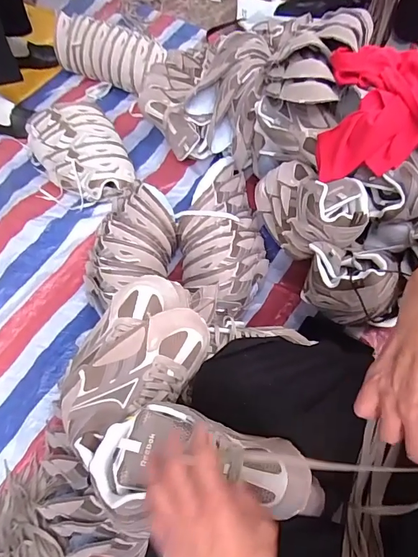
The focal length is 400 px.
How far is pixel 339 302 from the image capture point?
2.261 feet

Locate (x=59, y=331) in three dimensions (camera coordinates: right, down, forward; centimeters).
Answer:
(-33.5, 12.4, 92.7)

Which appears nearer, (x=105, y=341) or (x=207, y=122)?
(x=105, y=341)

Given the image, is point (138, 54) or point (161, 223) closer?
point (161, 223)

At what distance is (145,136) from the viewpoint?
1.196m

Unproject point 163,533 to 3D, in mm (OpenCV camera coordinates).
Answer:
(-37, 213, 321)

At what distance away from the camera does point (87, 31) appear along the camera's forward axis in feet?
4.039

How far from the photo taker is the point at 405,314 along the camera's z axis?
294 mm

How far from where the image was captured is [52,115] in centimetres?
107.8

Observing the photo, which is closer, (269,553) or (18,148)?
(269,553)

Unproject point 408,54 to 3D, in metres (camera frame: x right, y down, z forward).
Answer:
(0.342, -0.379, 0.703)

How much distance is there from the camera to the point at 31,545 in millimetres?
646

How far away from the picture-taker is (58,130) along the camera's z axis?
3.498 ft

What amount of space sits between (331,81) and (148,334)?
1.907 ft

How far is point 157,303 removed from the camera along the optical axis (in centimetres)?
58.9

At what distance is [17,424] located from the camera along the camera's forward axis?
0.809 m

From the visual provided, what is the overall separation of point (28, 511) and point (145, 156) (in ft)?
3.133

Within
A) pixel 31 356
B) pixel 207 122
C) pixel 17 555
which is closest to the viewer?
pixel 17 555

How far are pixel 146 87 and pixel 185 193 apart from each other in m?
0.272

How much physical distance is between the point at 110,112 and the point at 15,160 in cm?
30.3

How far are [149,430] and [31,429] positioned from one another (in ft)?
1.619

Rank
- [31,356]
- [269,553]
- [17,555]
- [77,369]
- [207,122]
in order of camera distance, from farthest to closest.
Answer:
[207,122]
[31,356]
[17,555]
[77,369]
[269,553]

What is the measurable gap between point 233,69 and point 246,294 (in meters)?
0.504
